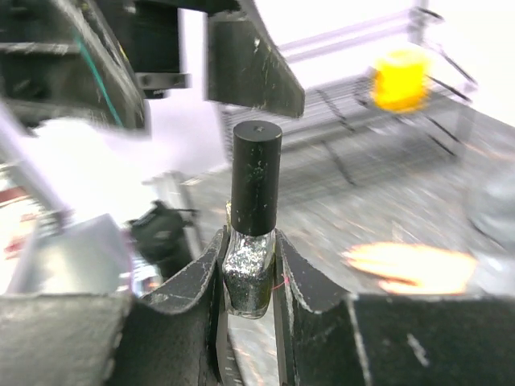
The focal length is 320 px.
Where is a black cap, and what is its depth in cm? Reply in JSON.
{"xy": [256, 150], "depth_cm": 9.1}
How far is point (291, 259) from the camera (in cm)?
10.2
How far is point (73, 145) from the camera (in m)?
0.45
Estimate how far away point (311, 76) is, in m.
0.78
